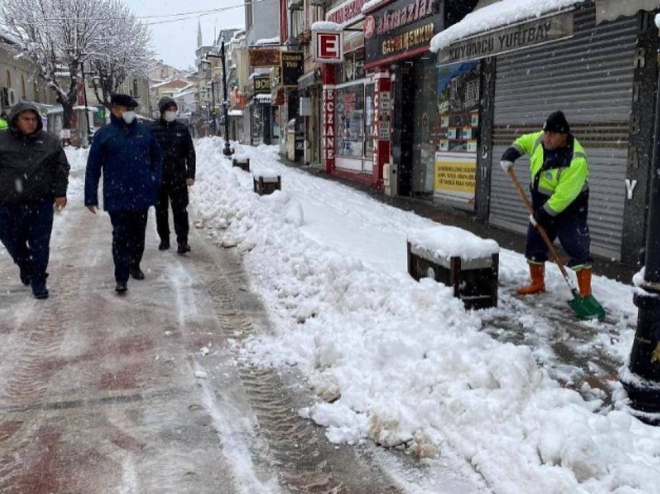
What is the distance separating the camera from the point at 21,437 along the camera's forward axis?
3548 millimetres

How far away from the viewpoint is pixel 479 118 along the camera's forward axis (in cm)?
1158

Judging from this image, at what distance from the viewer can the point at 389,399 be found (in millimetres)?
3754

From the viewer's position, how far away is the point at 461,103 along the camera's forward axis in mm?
12461

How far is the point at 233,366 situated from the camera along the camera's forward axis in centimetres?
460

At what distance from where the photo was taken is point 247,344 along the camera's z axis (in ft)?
16.4

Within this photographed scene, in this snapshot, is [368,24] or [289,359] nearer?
[289,359]

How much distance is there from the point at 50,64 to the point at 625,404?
40437 mm

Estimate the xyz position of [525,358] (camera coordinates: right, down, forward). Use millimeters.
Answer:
(1146, 654, 3773)

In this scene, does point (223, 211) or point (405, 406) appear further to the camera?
point (223, 211)

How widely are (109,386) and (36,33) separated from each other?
129ft

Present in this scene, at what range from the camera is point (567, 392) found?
11.6 ft

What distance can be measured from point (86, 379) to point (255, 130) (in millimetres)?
55016

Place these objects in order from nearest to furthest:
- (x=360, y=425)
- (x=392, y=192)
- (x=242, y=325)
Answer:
(x=360, y=425), (x=242, y=325), (x=392, y=192)

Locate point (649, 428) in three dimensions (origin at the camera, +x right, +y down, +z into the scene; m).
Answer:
(1.59, 0.90, 3.21)

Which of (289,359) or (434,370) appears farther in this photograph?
(289,359)

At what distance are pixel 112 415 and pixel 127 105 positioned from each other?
379 cm

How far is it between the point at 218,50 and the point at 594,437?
77353mm

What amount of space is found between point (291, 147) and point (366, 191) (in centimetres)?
1378

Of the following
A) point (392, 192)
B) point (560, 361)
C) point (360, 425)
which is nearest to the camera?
point (360, 425)

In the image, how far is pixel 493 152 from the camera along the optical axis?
11009mm

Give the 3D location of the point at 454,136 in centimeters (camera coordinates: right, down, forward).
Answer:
(248, -220, 1284)

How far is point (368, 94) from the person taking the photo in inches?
726
